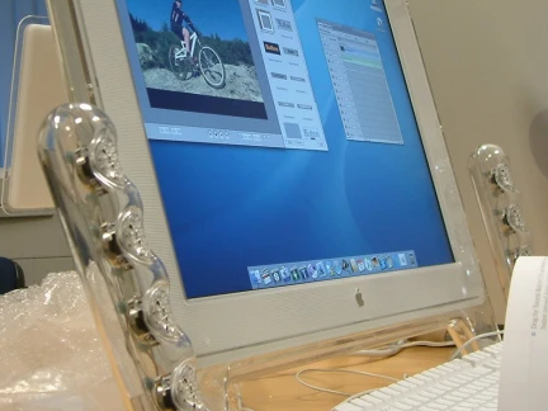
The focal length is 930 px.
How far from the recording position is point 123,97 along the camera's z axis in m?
0.65

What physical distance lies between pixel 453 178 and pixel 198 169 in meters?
0.48

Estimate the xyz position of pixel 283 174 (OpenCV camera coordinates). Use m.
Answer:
(0.01, -0.03, 0.80)

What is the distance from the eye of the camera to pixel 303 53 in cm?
87

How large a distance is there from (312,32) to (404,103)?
20cm

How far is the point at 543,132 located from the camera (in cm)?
131

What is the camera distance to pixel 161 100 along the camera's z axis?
2.26 feet

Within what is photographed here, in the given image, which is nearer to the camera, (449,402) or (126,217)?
(126,217)

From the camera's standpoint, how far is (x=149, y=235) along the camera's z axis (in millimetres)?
642

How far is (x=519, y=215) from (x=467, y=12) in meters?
0.35

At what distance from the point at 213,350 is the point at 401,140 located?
0.45 m

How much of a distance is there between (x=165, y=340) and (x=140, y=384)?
0.03 m

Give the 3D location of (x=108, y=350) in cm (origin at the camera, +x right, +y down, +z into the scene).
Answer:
(-10, 9, 56)

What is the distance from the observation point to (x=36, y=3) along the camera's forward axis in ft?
12.0

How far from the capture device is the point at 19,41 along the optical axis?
131cm

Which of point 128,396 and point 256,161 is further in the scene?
point 256,161

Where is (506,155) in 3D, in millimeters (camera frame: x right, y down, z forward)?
(327, -70, 1309)

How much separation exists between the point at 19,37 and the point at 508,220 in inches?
28.0

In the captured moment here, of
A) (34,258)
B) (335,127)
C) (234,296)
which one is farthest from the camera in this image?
(34,258)

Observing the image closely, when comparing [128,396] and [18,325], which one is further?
[18,325]

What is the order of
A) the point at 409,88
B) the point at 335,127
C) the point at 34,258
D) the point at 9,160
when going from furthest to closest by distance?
the point at 34,258 → the point at 9,160 → the point at 409,88 → the point at 335,127

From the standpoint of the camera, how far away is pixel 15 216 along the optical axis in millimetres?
3020

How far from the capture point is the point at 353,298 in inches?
32.9
